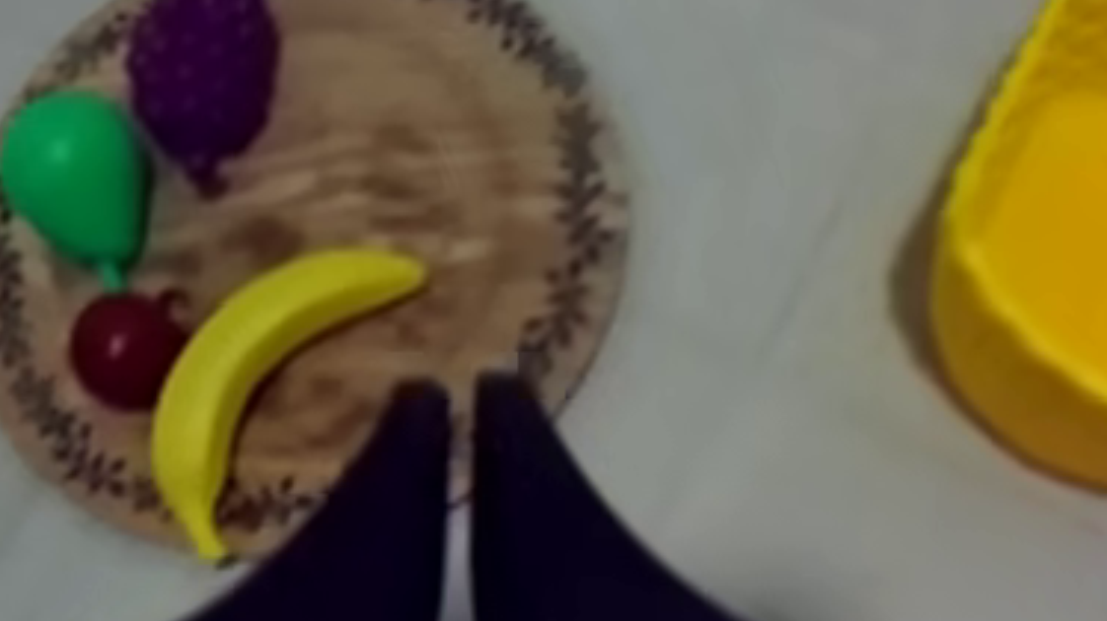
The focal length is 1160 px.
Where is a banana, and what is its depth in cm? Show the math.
Position in the image: (335, 285)
Opposite edges: (166, 501), (352, 249)
Size in pixels = √((352 − 166)² + (501 − 249)²) = 313 px
Real size ≈ 12.6 cm
Distance = focal length × real size / size in pixels = 1160 × 12.6 / 313 = 46.7 cm
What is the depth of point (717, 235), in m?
0.50
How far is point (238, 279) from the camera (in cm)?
49.2
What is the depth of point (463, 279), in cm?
48.7
